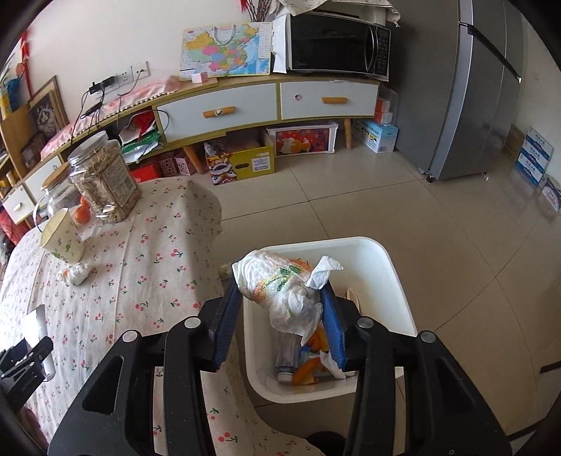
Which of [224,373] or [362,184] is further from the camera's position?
[362,184]

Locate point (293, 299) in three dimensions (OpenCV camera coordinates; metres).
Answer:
(0.006, 0.033, 0.099)

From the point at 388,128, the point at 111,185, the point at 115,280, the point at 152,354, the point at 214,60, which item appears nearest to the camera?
the point at 152,354

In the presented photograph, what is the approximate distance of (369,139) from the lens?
41.52 inches

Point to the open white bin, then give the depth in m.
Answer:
(392, 280), 0.285 m

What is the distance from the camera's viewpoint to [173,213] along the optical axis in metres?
0.324

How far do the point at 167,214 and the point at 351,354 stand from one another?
34.3cm

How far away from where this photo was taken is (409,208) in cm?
75.6

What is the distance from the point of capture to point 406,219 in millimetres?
717

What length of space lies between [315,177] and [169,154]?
69.6 centimetres

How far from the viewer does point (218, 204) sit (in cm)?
51.9

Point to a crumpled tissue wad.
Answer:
[284, 291]

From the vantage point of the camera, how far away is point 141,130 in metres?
0.706

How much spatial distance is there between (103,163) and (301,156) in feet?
2.895

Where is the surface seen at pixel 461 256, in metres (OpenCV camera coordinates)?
(0.667, 0.100, 0.584)

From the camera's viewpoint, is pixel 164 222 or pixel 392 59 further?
pixel 392 59

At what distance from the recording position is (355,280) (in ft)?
1.320

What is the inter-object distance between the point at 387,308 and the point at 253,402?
1.176ft

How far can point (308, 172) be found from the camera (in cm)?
91.8

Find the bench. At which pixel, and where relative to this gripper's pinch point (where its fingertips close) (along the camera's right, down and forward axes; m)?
(140, 280), offset (-0.186, 0.031, 0.106)
